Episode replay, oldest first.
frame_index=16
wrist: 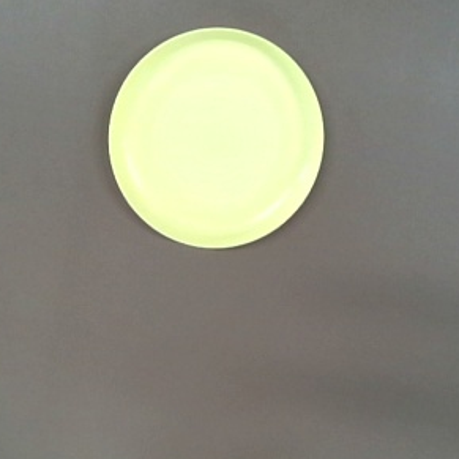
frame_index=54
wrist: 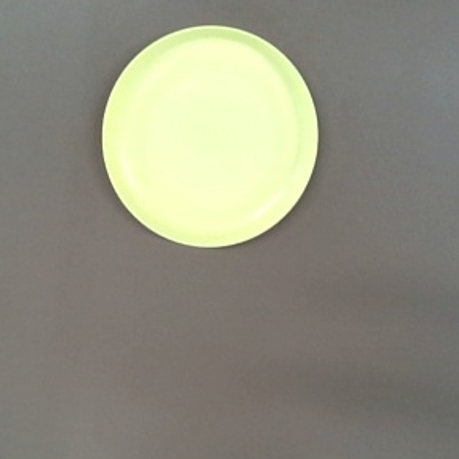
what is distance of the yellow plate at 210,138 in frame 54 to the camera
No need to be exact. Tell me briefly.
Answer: I'd say 54cm.
